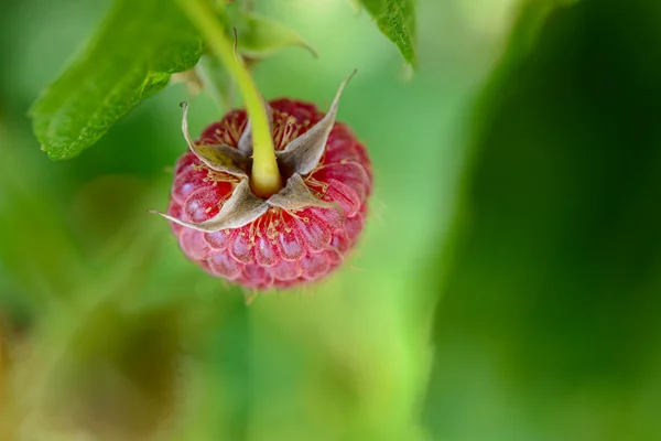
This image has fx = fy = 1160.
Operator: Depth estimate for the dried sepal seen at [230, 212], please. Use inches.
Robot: About 4.1 in.
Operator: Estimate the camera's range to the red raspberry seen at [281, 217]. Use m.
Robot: It's about 0.111 m away.
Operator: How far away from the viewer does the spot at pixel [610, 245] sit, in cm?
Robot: Its depth is about 15.4 cm.
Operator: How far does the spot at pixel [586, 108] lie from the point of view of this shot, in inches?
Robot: The spot at pixel [586, 108] sits about 6.0 in away.
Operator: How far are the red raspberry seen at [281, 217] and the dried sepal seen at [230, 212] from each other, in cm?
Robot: Approximately 0.8 cm.
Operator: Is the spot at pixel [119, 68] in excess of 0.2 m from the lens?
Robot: no
